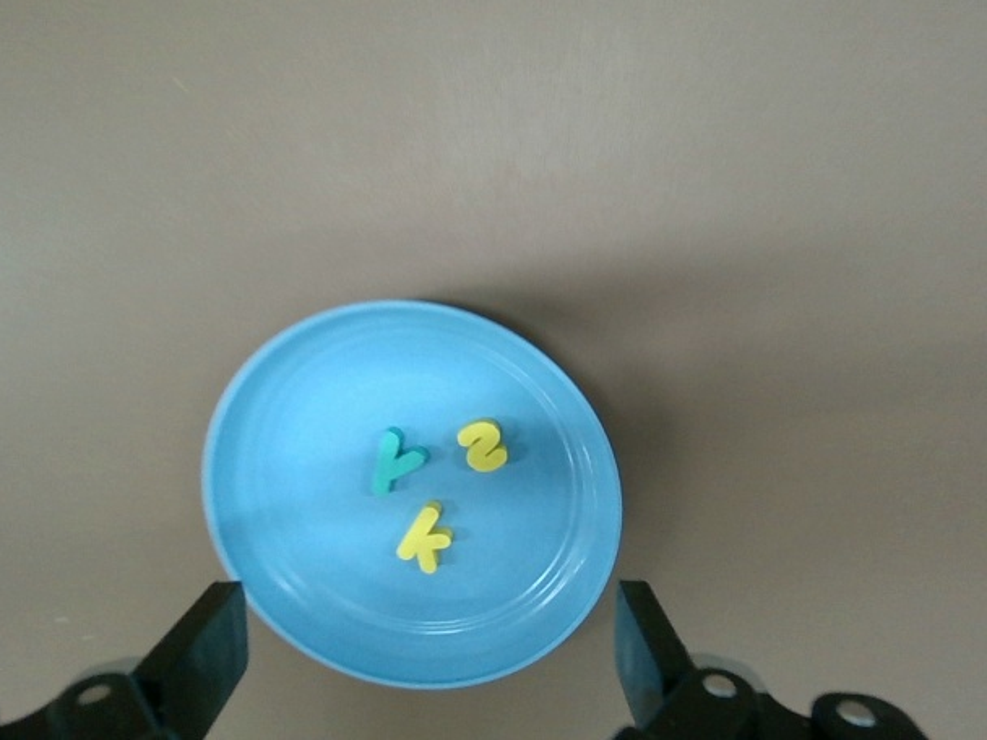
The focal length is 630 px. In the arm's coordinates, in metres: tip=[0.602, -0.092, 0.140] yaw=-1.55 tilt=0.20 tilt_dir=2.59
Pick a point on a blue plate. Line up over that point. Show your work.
Blue plate: at (299, 524)
Spot straight below the gripper: (481, 419)
Gap right in the image ≈ -0.093 m
Gap up in the image ≈ -0.058 m
Image right, in the arm's axes = (cos(yaw), sin(yaw)) = (cos(-1.55), sin(-1.55)) = (0.021, -1.000)
Image up, in the arm's axes = (-sin(yaw), cos(yaw)) = (1.000, 0.021)
Move = gap right × image right + gap up × image up = -0.093 × (0.021, -1.000) + (-0.058) × (1.000, 0.021) = (-0.060, 0.092) m
New position = tip + move = (0.602, -0.092) + (-0.060, 0.092) = (0.542, 0.000) m
Length of the move = √((-0.060)² + 0.092²) = 0.110 m
Lined up already (within 0.02 m)? 0.110 ≥ 0.02, so no
